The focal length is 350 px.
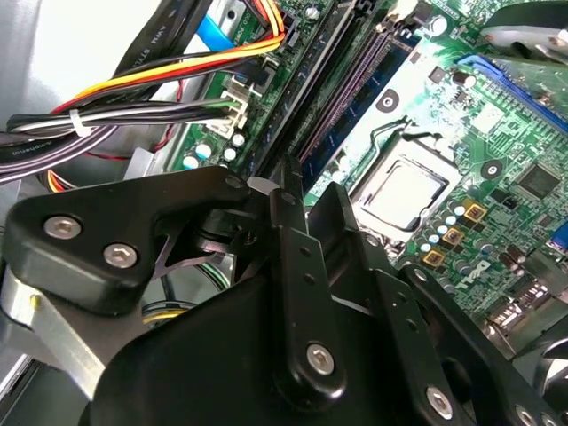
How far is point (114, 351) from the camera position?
6.4cm

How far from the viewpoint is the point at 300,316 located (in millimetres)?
72

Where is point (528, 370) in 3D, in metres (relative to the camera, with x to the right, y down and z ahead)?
(0.136, 0.089, 0.192)

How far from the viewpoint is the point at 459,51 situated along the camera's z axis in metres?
0.16

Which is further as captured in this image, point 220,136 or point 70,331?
point 220,136

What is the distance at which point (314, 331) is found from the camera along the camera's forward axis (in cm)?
7.0

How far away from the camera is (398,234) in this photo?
0.21 m

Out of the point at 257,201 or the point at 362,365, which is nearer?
the point at 362,365

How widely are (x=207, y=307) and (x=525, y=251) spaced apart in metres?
0.23

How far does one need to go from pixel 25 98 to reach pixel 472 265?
283 mm

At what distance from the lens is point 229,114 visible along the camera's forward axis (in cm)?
15.4

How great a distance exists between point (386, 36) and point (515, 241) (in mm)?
155

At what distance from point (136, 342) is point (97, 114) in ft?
0.29

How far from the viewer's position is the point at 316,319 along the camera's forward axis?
7.3cm

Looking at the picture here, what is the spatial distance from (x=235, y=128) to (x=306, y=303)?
0.372ft

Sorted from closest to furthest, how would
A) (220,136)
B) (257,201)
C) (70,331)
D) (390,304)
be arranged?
(70,331)
(390,304)
(257,201)
(220,136)

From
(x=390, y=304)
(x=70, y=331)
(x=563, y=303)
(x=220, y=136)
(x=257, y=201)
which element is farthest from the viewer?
(x=563, y=303)

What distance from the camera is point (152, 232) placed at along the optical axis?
0.08 metres

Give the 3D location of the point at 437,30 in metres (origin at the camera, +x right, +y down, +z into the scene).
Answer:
(0.071, -0.082, 0.158)

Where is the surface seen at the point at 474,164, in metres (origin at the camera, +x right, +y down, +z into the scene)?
(0.106, -0.025, 0.193)

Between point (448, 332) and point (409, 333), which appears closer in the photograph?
point (409, 333)

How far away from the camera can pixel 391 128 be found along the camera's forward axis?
0.593 feet

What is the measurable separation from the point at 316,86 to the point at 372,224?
8.4 centimetres
